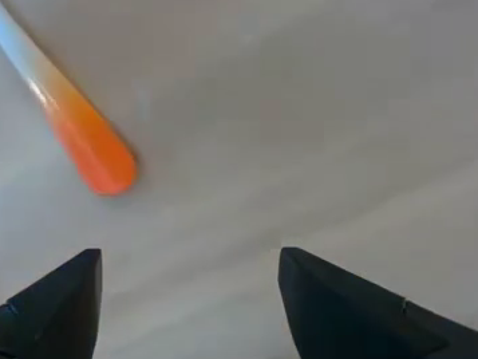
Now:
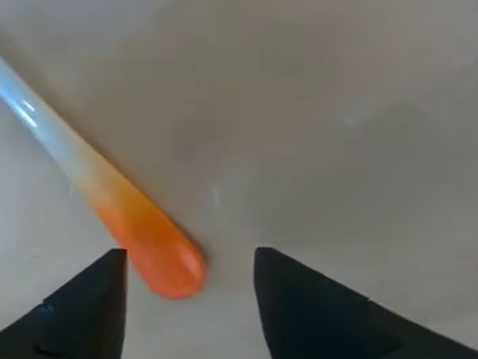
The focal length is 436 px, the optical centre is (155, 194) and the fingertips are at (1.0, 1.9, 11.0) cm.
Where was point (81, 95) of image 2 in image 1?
[36, 7]
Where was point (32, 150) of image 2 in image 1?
out of view
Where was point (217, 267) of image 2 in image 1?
[146, 166]
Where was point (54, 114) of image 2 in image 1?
[14, 23]
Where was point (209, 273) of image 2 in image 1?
[139, 172]
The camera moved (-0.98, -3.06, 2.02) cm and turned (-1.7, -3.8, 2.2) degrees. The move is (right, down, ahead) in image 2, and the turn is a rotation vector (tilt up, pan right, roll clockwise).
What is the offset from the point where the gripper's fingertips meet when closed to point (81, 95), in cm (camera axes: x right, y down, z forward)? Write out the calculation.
In image 1: (36, 7)
Lens distortion: small
Without the rotation = (36, 7) rotated by (1.7, 3.8, -2.2) degrees = (58, -1)
Parallax in y = -1 − 95 = -96 px
Pixels from centre = -1 − 194 = -195 px
Depth = (focal length × move down − pixels from centre × move ahead) ÷ parallax = (436 × (-3.06) − (-195) × 2.02) ÷ (-96) = (-1334.16 − (-393.9)) ÷ (-96) = -940.26 ÷ (-96) = 9.8 cm
Right of the camera = (x − centre x) × depth ÷ focal length = (81 − 155) × 9.8 ÷ 436 = -1.7 cm
Down from the camera = (y − centre y) × depth ÷ focal length = (95 − 194) × 9.8 ÷ 436 = -2.2 cm
Offset = (right, down, depth) − fingertips = (-1.7, -2.2, 9.8) − (1.0, 1.9, 11.0) = (-2.7, -4.1, -1.2) cm
Between the fingers? no
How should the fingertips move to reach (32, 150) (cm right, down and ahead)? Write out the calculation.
In image 1: out of view, so can't triangulate
Estimated depth ≈ 10.3 cm
Right of the camera = (x − centre x) × depth ÷ focal length = (32 − 155) × 10.3 ÷ 436 = -2.9 cm
Down from the camera = (y − centre y) × depth ÷ focal length = (150 − 194) × 10.3 ÷ 436 = -1.0 cm
Offset = (right, down, depth) − fingertips = (-2.9, -1.0, 10.3) − (1.0, 1.9, 11.0) = (-3.9, -2.9, -0.7) cm
Between the fingers? no
